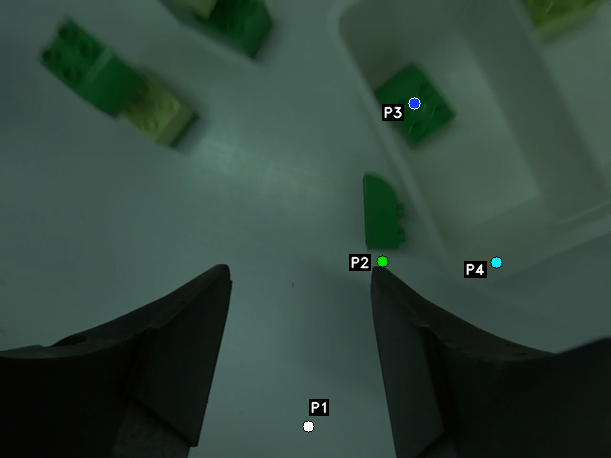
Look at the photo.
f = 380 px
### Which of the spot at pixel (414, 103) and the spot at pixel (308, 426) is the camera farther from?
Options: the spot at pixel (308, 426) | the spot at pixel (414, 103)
the spot at pixel (308, 426)

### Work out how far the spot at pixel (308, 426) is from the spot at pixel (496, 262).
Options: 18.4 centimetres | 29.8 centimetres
18.4 centimetres

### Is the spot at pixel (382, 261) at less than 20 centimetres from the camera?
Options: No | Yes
No

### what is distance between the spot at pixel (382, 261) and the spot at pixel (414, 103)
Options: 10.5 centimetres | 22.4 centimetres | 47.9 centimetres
10.5 centimetres

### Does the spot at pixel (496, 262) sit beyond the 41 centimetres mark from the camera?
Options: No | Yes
No

